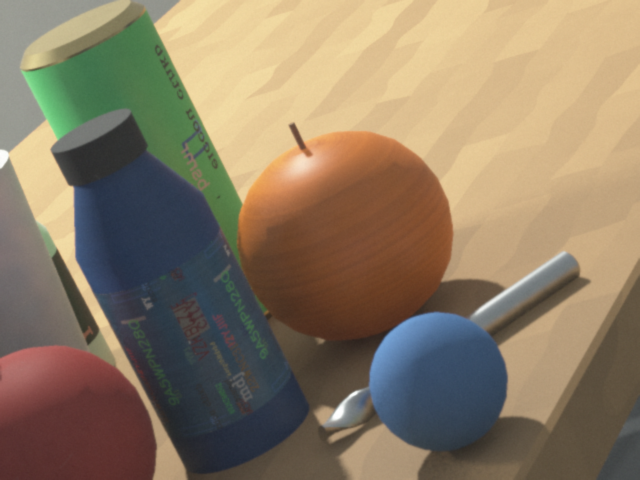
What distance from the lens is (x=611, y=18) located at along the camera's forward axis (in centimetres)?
108.9

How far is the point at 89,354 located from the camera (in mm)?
780

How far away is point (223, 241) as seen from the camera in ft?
2.592

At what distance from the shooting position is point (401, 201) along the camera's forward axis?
81.6 centimetres

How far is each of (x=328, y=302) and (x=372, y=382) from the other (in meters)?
0.102

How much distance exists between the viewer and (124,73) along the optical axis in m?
0.875

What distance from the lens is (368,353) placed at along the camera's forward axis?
2.742 feet

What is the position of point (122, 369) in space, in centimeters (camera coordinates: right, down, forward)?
(-7.9, 5.2, 94.1)

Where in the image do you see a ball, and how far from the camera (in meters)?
(438, 382), 0.703 meters

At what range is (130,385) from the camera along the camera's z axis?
781 millimetres

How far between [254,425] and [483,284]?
0.359 feet

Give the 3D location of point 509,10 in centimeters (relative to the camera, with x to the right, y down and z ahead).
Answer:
(9.6, -11.6, 118.4)

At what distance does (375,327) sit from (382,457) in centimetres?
9.2

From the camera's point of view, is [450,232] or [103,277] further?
[450,232]

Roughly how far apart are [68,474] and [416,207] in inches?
6.30

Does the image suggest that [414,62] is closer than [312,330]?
No

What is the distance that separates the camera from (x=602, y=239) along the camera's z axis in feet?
2.742
